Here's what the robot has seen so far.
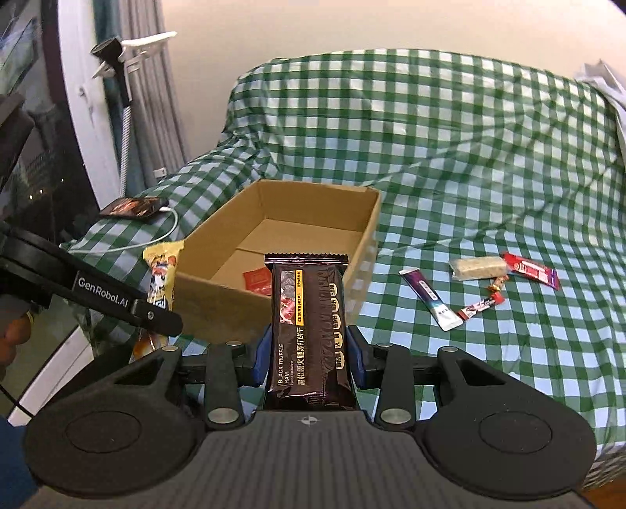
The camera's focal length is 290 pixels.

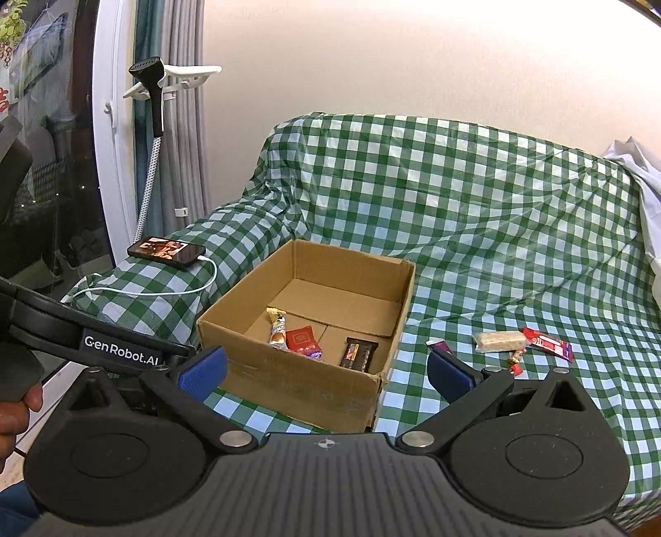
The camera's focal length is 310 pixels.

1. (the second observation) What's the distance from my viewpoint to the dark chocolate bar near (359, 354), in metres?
roughly 0.497 m
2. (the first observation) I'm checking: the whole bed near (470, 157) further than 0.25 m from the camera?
yes
